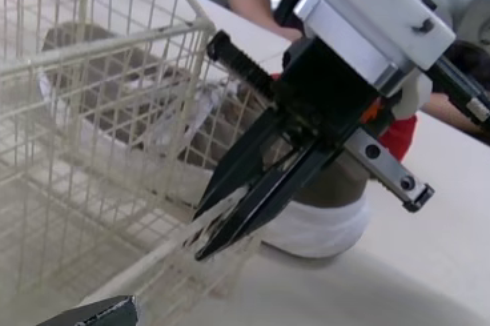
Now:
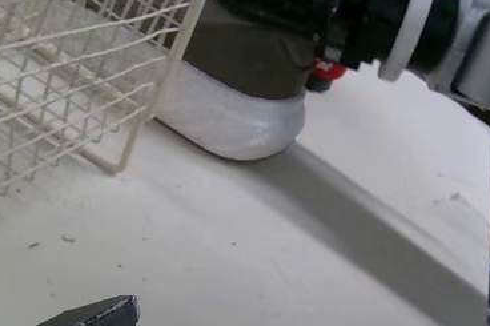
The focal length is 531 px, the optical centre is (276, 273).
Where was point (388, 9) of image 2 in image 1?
moved
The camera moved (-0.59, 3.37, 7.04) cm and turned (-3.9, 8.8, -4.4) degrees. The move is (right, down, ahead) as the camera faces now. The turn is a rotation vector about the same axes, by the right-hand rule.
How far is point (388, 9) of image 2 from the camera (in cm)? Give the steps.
In image 1: it moved, so can't triangulate
Depth ≈ 26.5 cm
